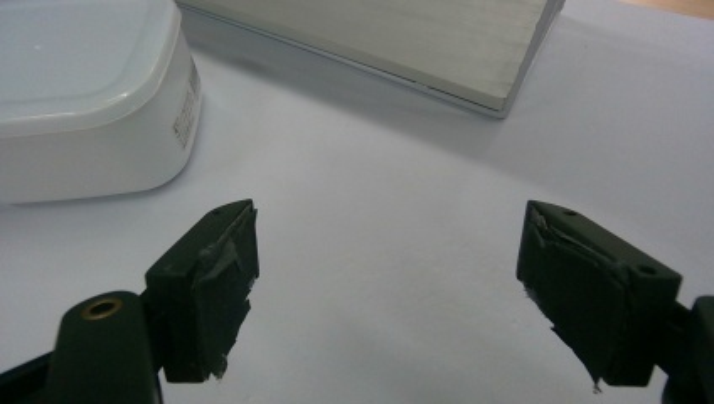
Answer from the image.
container (x, y) ... (85, 93)
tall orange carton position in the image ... No tall orange carton visible.
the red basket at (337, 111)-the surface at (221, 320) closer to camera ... Not found.
the surface at (312, 226) camera distance ... 0.195 metres.
